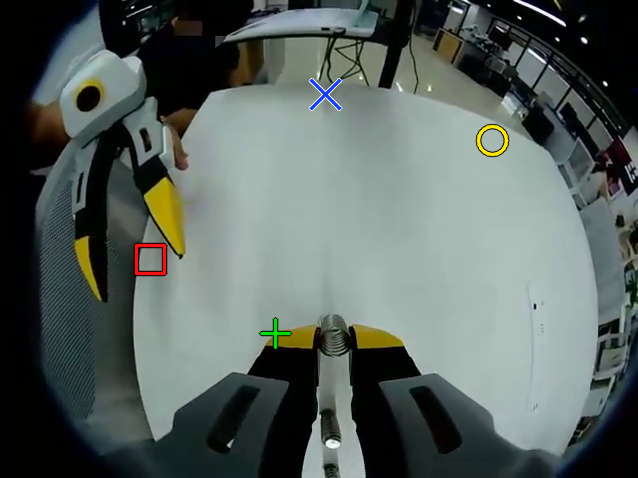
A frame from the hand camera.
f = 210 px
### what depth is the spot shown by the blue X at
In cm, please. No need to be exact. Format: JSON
{"estimate_cm": 35}

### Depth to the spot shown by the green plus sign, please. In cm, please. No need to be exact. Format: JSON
{"estimate_cm": 18}

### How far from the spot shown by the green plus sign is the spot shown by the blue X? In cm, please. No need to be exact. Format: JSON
{"estimate_cm": 41}

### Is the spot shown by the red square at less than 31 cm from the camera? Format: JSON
{"estimate": true}

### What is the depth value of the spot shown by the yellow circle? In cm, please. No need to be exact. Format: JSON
{"estimate_cm": 36}

